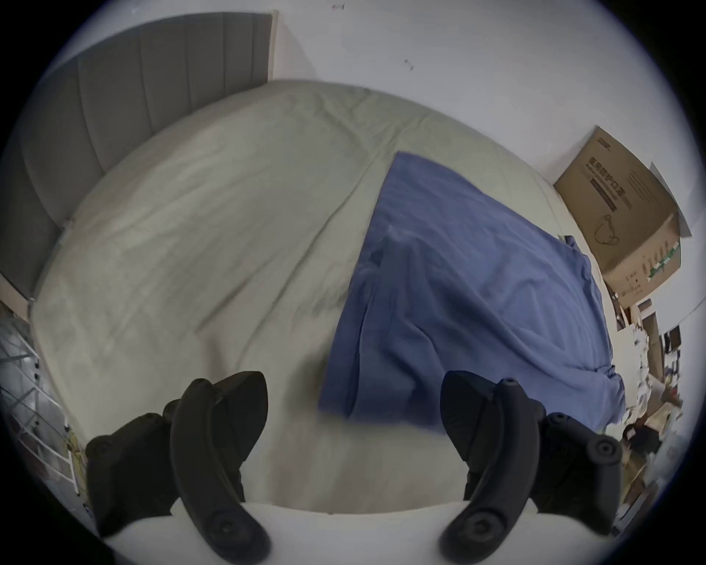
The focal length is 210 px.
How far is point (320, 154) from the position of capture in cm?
25.3

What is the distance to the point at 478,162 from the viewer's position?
0.388 m

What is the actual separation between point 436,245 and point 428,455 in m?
0.190

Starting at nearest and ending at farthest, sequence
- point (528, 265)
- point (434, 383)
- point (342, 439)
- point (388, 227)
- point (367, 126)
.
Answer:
point (342, 439) → point (434, 383) → point (388, 227) → point (528, 265) → point (367, 126)

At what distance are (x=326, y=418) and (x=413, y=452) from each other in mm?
68

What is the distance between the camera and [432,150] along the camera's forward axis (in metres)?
0.344

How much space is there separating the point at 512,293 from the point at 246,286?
274mm

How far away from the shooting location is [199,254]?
150 millimetres

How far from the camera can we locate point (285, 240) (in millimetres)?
173

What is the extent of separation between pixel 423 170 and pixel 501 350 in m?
0.268

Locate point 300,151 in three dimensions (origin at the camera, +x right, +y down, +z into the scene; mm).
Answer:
(-74, -185, 250)

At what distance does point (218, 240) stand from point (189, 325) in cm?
8.1

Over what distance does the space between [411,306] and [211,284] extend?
15.9 cm

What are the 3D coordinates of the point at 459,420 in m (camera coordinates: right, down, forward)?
(0.048, 0.062, 0.073)

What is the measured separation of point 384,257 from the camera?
17.7 centimetres

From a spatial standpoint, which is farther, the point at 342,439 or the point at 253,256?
the point at 253,256

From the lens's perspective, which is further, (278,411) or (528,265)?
(528,265)

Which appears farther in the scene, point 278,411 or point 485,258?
point 485,258

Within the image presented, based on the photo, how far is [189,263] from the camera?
145 millimetres

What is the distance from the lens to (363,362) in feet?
0.442

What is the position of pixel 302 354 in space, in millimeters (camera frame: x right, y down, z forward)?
(-34, 48, 132)

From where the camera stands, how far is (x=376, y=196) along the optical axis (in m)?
0.226

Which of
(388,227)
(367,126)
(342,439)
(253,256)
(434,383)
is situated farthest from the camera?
(367,126)
